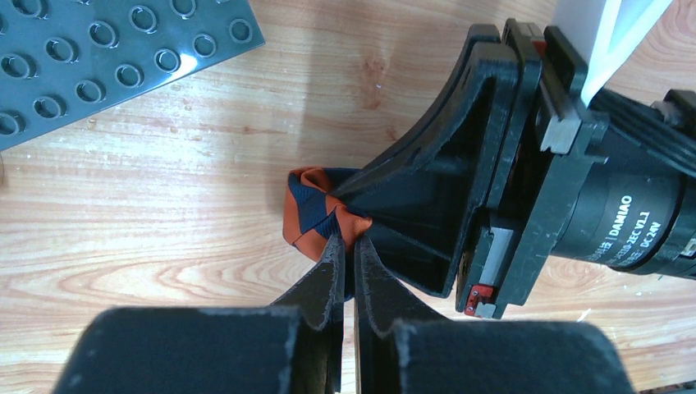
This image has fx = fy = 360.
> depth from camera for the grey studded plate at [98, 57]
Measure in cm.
13.7 cm
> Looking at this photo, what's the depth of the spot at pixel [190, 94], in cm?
16.0 cm
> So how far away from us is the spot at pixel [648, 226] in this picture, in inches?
4.3 in
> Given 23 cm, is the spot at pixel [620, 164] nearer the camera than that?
Yes
